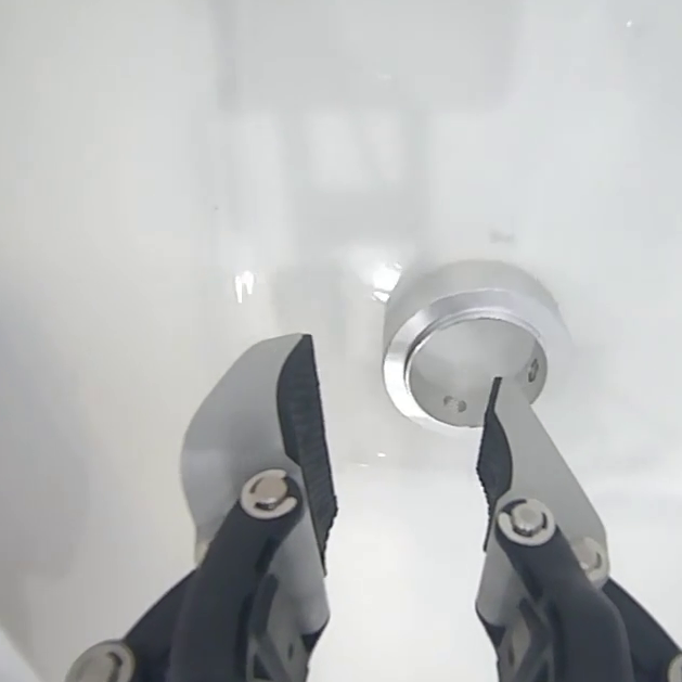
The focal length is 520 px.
the flange breadth = 47 mm
the flange distance from lens = 135 mm
